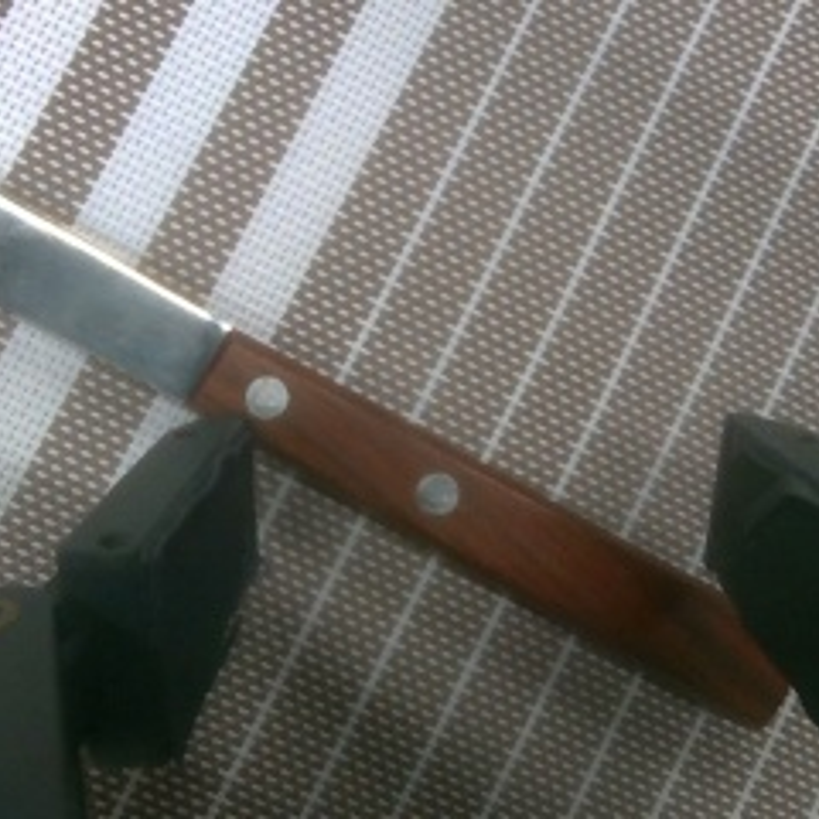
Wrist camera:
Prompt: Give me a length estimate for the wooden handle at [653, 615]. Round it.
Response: Roughly 4 in

